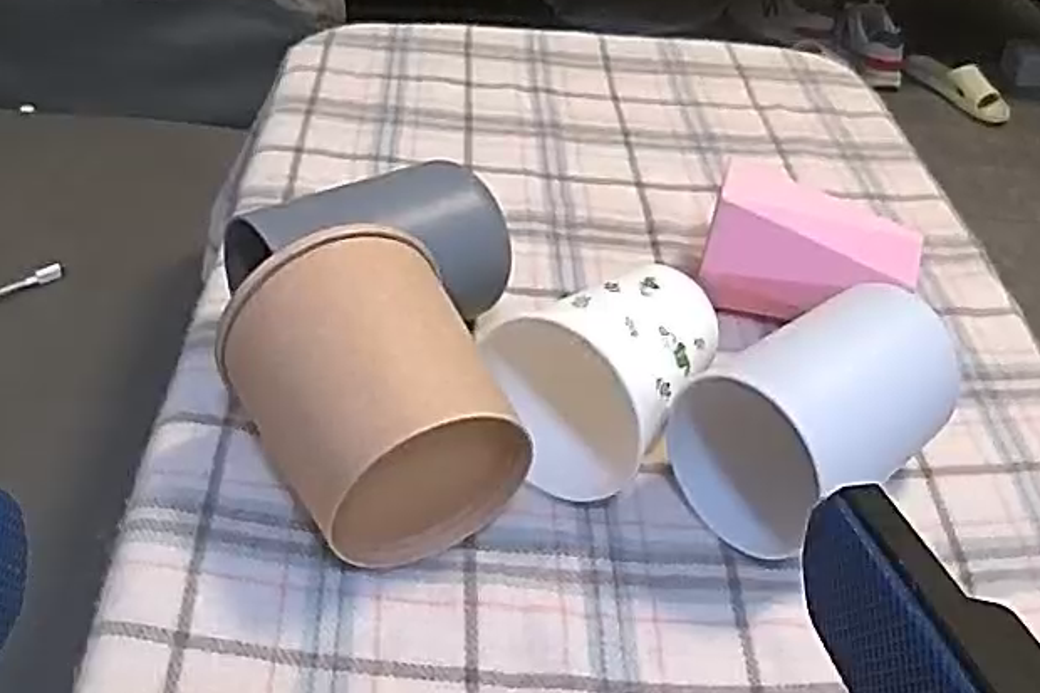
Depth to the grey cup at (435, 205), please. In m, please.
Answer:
0.415
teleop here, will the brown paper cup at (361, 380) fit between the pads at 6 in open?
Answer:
Yes.
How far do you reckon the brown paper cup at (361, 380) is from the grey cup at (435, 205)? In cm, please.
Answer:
11.6
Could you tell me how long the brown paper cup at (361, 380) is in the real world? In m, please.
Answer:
0.117
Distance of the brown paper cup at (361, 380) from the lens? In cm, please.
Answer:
31.5
